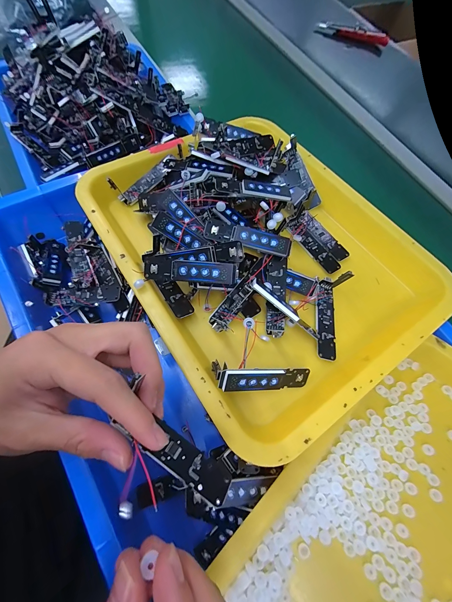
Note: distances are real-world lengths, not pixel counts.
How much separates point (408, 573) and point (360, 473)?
64 mm

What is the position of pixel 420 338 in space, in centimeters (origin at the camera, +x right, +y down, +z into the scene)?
(16.4, 3.1, 21.5)

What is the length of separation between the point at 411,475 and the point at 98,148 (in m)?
0.510

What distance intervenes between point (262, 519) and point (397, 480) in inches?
4.81

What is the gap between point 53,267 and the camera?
29.2 cm

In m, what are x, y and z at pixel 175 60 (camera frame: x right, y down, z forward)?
(-0.279, -1.325, 1.403)

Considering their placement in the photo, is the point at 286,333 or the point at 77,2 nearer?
the point at 286,333

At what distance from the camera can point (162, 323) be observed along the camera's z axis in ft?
0.682

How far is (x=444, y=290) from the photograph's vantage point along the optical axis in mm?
240

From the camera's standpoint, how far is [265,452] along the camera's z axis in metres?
0.173

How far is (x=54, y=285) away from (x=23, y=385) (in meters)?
0.188

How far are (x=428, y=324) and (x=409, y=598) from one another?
19.9 centimetres

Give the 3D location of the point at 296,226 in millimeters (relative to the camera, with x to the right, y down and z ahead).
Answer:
(80, -85, 292)

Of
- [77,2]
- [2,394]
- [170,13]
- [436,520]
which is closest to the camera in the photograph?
[2,394]

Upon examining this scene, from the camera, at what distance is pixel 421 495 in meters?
0.212

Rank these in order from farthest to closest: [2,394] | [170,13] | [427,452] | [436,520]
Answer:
[170,13], [427,452], [436,520], [2,394]

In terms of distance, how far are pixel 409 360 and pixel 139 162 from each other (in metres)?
0.367

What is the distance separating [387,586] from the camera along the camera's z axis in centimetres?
18.4

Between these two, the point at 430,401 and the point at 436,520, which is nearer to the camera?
the point at 436,520

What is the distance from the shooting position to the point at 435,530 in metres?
0.201

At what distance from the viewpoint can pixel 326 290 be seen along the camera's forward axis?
0.254 m

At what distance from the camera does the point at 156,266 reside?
218 mm

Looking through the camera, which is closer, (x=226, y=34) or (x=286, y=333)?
(x=286, y=333)
